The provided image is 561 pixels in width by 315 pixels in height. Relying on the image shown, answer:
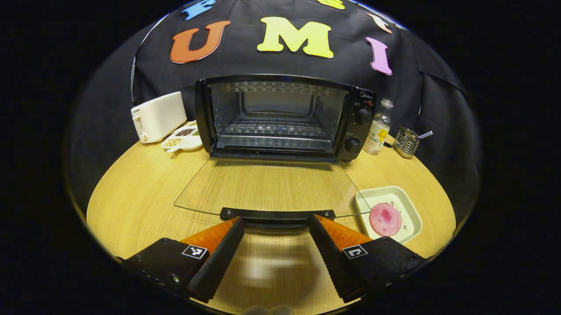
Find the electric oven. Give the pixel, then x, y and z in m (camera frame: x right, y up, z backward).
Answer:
(281, 116), at (0.006, 0.158, -0.419)

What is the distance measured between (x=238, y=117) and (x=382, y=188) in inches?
16.33

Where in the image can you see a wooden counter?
(131,197)

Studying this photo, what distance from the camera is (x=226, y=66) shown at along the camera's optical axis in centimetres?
41.5

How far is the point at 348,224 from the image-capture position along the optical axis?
17.4 cm

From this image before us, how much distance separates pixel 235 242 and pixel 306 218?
0.086 meters

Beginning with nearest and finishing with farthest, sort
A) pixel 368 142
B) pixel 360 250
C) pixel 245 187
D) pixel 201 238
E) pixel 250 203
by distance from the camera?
pixel 360 250 < pixel 201 238 < pixel 250 203 < pixel 245 187 < pixel 368 142

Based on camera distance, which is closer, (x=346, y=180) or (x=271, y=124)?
(x=346, y=180)

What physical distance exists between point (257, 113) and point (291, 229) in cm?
39.3

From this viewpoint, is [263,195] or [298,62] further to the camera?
[298,62]

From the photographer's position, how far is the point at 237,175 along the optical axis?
25.4 cm

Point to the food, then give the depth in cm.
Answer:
(385, 219), 16.5 cm

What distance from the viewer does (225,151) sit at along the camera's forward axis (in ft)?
0.877

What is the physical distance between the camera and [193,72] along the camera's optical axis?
0.397 metres

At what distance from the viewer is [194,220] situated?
163 mm

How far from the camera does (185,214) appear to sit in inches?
6.60

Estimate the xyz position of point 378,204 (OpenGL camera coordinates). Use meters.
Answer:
(0.180, -0.091, -0.194)

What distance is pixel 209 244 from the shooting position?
79mm

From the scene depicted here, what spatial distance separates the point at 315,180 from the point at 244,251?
0.605 feet

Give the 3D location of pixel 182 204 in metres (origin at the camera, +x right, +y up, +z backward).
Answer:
(-0.160, -0.084, -0.180)

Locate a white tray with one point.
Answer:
(410,206)
